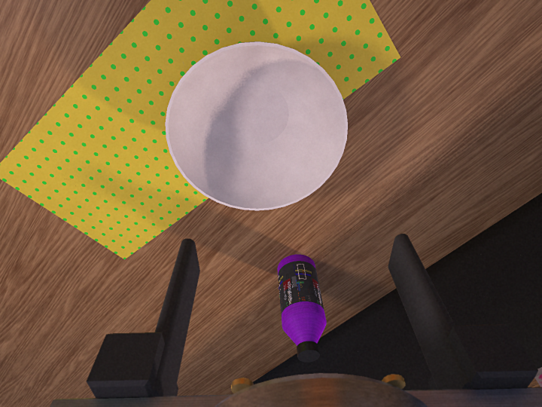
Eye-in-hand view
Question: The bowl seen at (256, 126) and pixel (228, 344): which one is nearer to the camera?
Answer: the bowl seen at (256, 126)

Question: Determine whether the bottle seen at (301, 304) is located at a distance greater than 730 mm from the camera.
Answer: no

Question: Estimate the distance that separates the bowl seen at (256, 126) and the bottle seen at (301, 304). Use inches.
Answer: 10.0 in

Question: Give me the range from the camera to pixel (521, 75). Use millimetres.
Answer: 421 mm

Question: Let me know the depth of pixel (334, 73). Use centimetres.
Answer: 40.9 cm

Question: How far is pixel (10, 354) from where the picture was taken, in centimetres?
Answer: 71.1 cm

